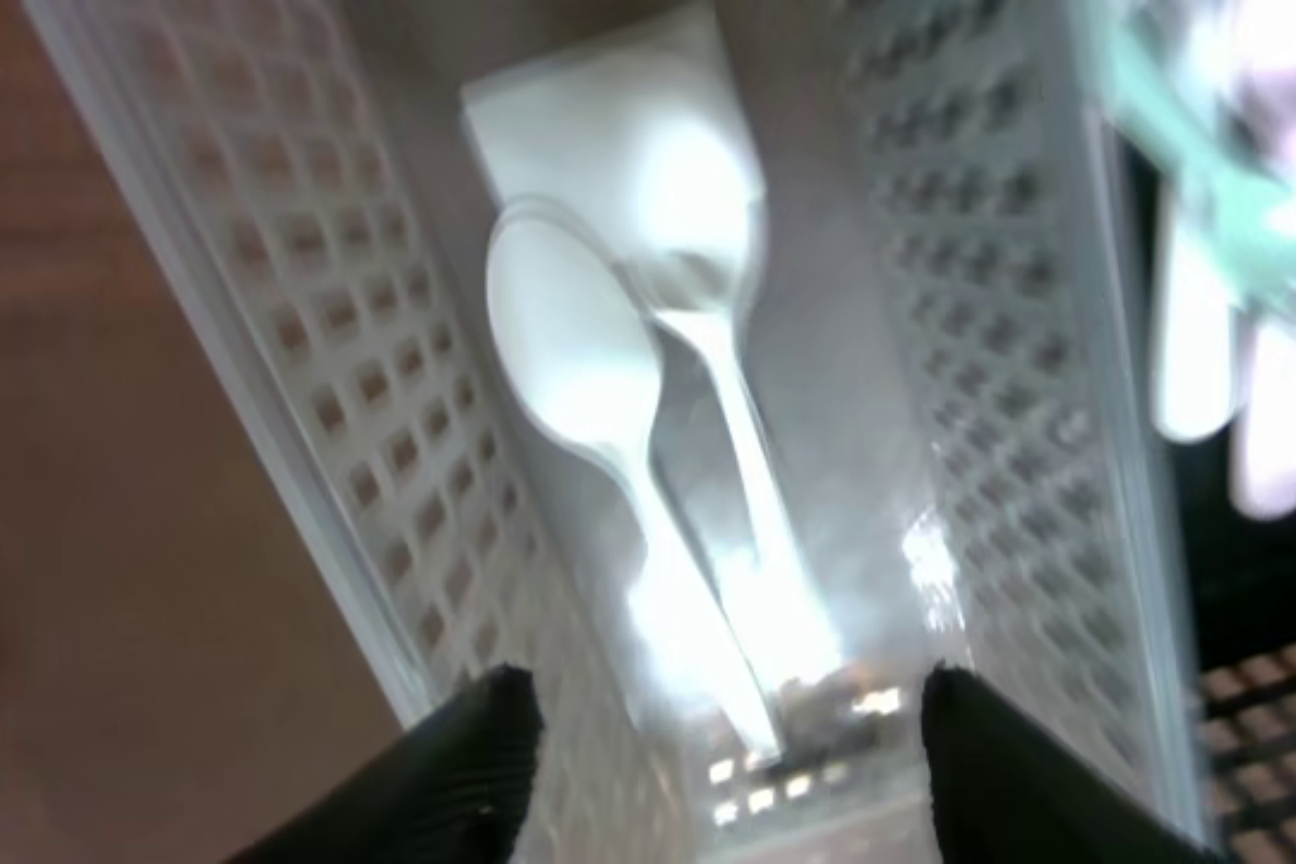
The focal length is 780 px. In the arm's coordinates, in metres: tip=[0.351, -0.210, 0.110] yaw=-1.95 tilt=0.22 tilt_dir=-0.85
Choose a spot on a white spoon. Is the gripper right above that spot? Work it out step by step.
White spoon: at (574, 339)
Going straight down, the gripper lands at: (673, 448)
Gap right in the image ≈ -0.024 m
Gap up in the image ≈ 0.030 m
Image right, in the arm's axes = (cos(yaw), sin(yaw)) = (cos(-1.95), sin(-1.95)) = (-0.370, -0.929)
Image up, in the arm's axes = (-sin(yaw), cos(yaw)) = (0.929, -0.370)
Move = gap right · image right + gap up · image up = -0.024 · (-0.370, -0.929) + 0.030 · (0.929, -0.370) = (0.037, 0.011) m
Target = tip + move = (0.351, -0.210) + (0.037, 0.011) = (0.388, -0.199) m
Distance to move = √(0.037² + 0.011²) = 0.039 m
Lined up (within 0.02 m)? 0.039 ≥ 0.02, so no
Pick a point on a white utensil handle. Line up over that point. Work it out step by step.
White utensil handle: at (675, 596)
Going straight down, the gripper lands at: (673, 448)
Gap right in the image ≈ 0.000 m
Gap up in the image ≈ -0.044 m
Image right, in the arm's axes = (cos(yaw), sin(yaw)) = (cos(-1.95), sin(-1.95)) = (-0.370, -0.929)
Image up, in the arm's axes = (-sin(yaw), cos(yaw)) = (0.929, -0.370)
Move = gap right · image right + gap up · image up = 0.000 · (-0.370, -0.929) + (-0.044) · (0.929, -0.370) = (-0.041, 0.016) m
Target = tip + move = (0.351, -0.210) + (-0.041, 0.016) = (0.310, -0.194) m
Distance to move = √((-0.041)² + 0.016²) = 0.044 m
Lined up before moving (within 0.02 m)? 0.044 ≥ 0.02, so no
